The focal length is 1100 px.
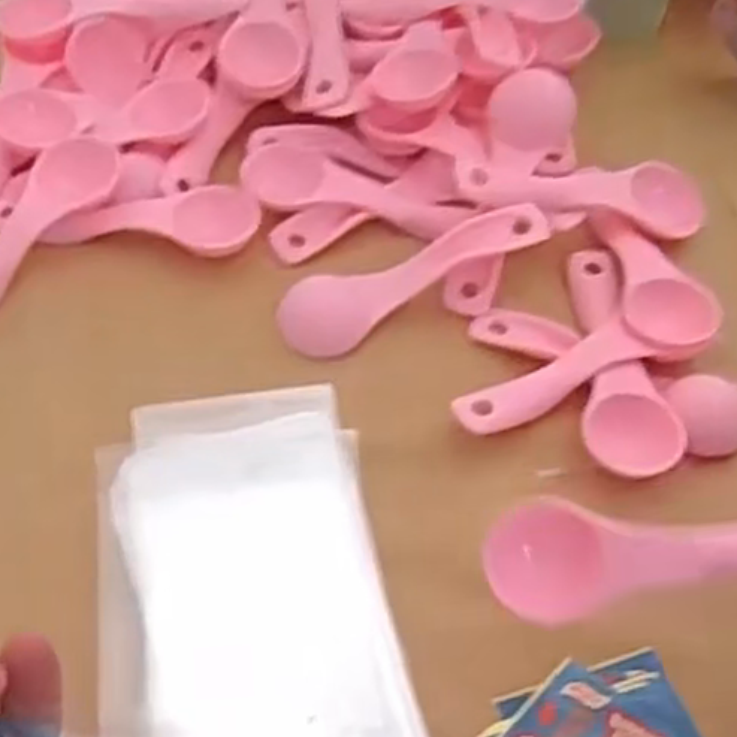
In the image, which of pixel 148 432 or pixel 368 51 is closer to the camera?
pixel 148 432

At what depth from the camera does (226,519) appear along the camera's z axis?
14.52 inches

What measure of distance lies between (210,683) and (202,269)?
182mm

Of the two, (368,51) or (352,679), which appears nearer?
(352,679)

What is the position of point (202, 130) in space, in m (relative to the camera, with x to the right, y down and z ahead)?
(-0.073, -0.104, 0.494)

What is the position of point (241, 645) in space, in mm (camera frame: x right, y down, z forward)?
(-41, 88, 345)

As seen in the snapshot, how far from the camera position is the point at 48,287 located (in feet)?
1.452

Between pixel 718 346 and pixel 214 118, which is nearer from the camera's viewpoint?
pixel 718 346

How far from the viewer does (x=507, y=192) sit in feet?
1.487

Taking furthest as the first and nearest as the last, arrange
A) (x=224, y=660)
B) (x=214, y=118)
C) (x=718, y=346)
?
(x=214, y=118) > (x=718, y=346) > (x=224, y=660)

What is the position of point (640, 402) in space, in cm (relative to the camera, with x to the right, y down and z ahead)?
(10.1, 1.3, 40.8)

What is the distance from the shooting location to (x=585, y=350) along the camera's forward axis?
42.8 cm

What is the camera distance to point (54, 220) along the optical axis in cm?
45.2

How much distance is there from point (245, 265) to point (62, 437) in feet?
0.350

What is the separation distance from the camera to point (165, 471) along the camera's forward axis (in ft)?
1.229

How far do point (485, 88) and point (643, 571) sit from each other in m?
0.250

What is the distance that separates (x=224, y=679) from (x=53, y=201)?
0.726ft

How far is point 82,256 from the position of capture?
17.69 inches

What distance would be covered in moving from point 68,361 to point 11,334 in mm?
28

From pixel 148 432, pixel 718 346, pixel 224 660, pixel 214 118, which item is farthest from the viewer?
pixel 214 118

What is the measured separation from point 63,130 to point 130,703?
260mm

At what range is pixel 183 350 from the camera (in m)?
0.431

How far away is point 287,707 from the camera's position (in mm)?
333
